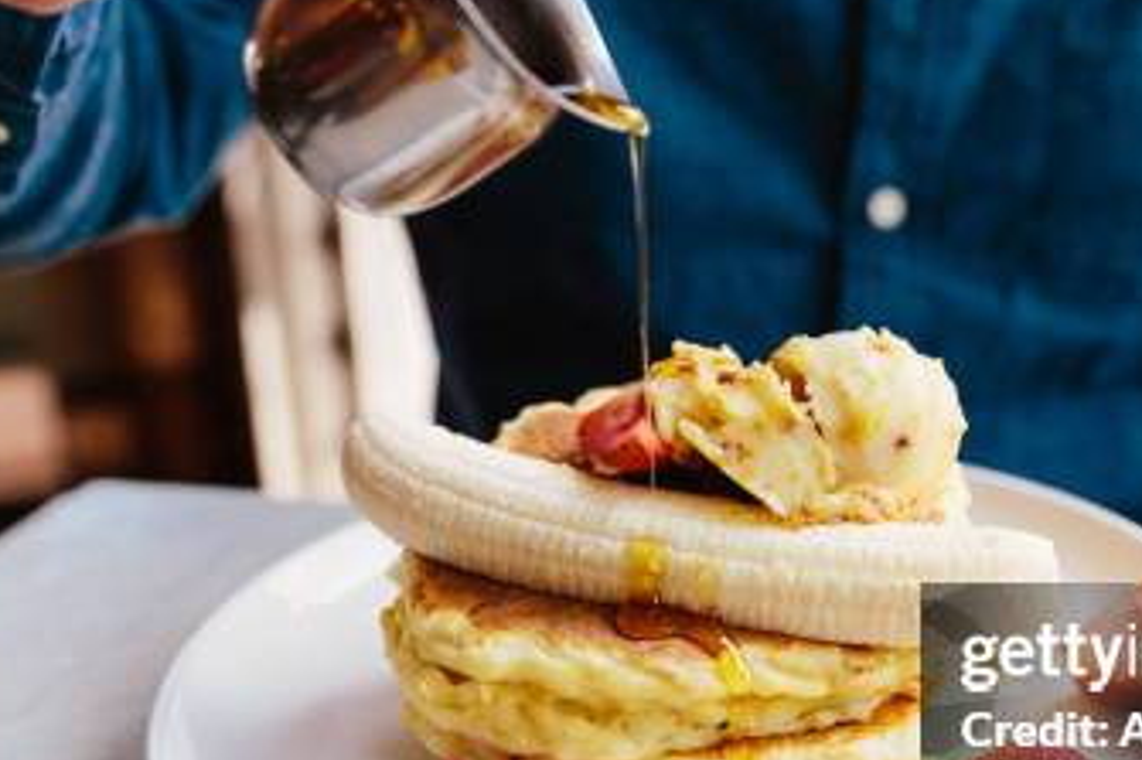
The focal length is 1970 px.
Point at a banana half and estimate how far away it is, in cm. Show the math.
Location: (663, 543)
Edge pixels: (349, 482), (1051, 577)
Size in pixels = √((1051 − 349)² + (577 − 482)²) = 708 px
Actual size ≈ 17.5 cm
Depth = focal length × actual size ÷ size in pixels = 1970 × 17.5 ÷ 708 = 48.7 cm
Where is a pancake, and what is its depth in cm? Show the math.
Location: (615, 673)
Edge pixels: (390, 652), (915, 693)
Size in pixels = √((915 − 390)² + (693 − 652)²) = 527 px
Actual size ≈ 12.6 cm
Depth = focal length × actual size ÷ size in pixels = 1970 × 12.6 ÷ 527 = 47.1 cm
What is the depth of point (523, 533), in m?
0.491
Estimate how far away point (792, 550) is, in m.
0.478
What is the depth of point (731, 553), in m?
0.478
